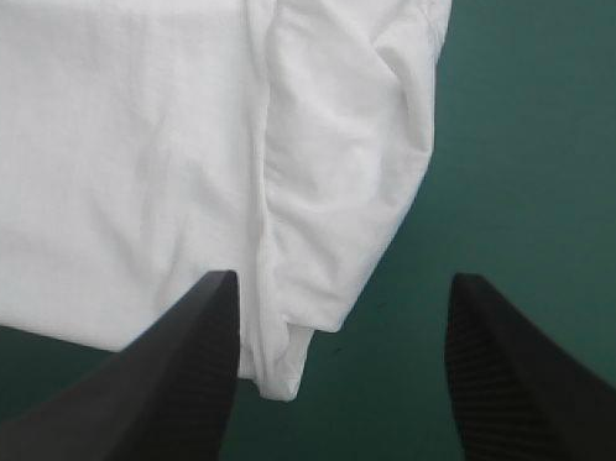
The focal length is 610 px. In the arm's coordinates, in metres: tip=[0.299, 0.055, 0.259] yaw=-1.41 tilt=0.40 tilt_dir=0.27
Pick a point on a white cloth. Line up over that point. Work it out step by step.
White cloth: at (187, 72)
Going straight down, the gripper lands at: (352, 239)
Gap right in the image ≈ -0.086 m
Gap up in the image ≈ 0.078 m
Image right, in the arm's axes = (cos(yaw), sin(yaw)) = (cos(-1.41), sin(-1.41)) = (0.160, -0.987)
Image up, in the arm's axes = (-sin(yaw), cos(yaw)) = (0.987, 0.160)
Move = gap right × image right + gap up × image up = -0.086 × (0.160, -0.987) + 0.078 × (0.987, 0.160) = (0.063, 0.097) m
Goal = tip + move = (0.299, 0.055) + (0.063, 0.097) = (0.362, 0.152) m
Distance to move = √(0.063² + 0.097²) = 0.116 m
Lined up before the move (within 0.02 m)? 0.116 ≥ 0.02, so no
